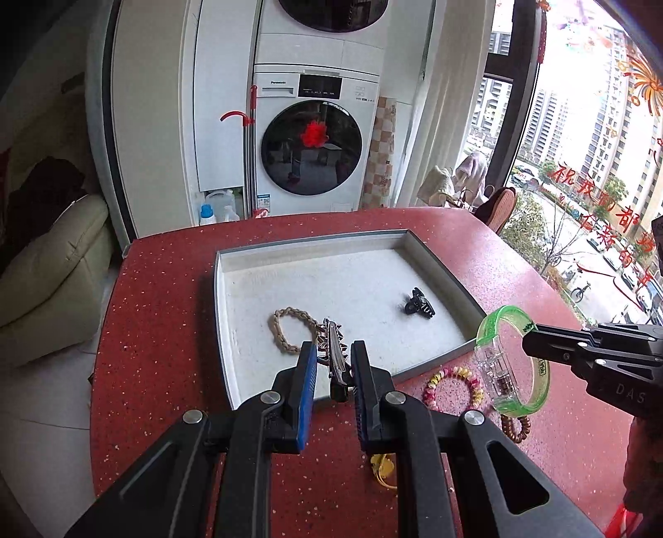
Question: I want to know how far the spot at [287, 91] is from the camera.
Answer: ~0.859 m

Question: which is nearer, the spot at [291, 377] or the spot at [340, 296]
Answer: the spot at [291, 377]

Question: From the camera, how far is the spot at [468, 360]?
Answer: ~0.264 m

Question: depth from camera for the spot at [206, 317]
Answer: ~0.269 m

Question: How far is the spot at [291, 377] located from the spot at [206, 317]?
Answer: ~0.222 m

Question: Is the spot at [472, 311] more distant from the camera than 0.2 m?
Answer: yes

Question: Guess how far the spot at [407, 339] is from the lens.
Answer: ~0.276 m

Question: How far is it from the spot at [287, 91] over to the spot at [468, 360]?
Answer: ~1.150 m

